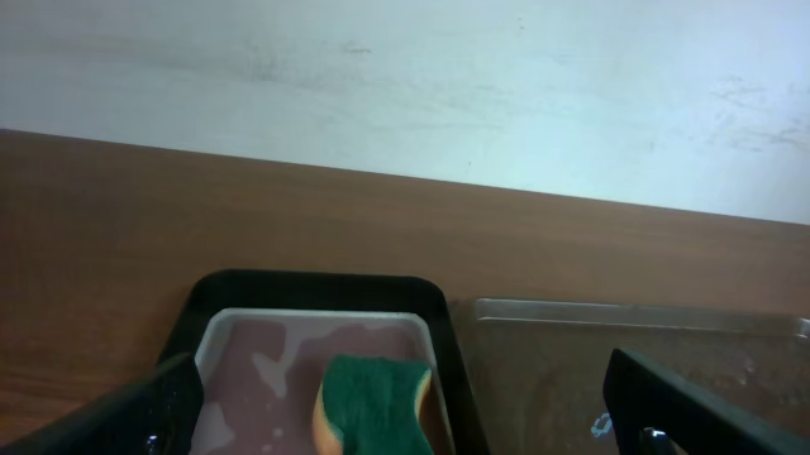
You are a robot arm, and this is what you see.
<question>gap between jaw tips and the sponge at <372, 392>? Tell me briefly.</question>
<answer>Looks like 17.1 cm.</answer>
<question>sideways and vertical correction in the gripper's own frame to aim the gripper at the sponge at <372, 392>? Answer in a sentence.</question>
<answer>Move the gripper 2.1 cm to the left and 12.8 cm down.</answer>
